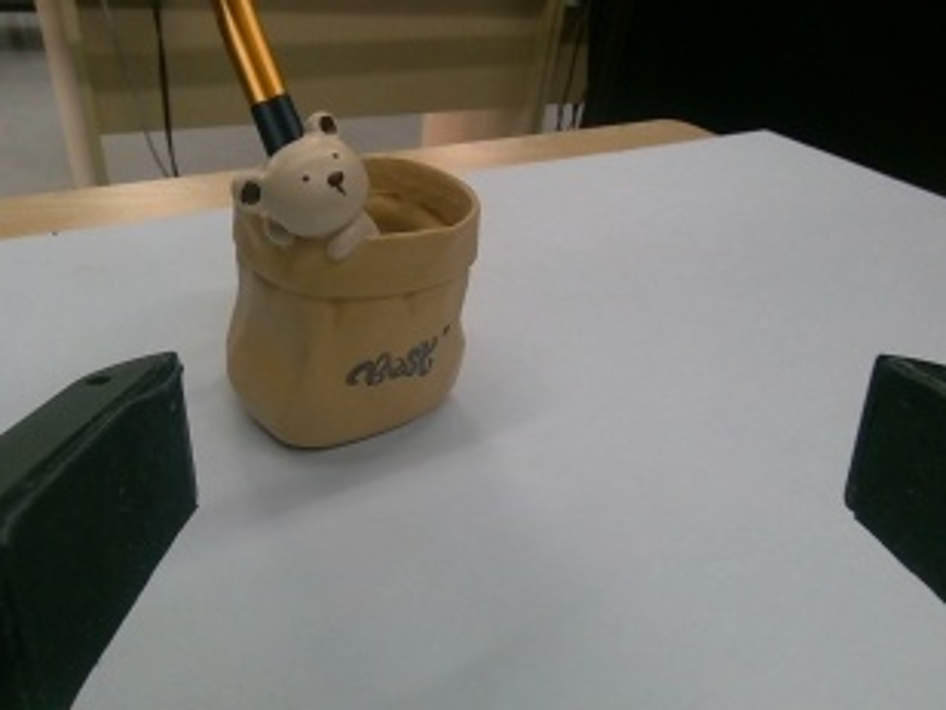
<question>I'd like to know the distance between the little bear at 307,188 and the pencil at 252,62. Roughly is fine.</question>
<answer>8 centimetres.</answer>
<question>Could you tell me the width of the tan pen cup at 347,313? Roughly is fine.</question>
<answer>7 centimetres.</answer>
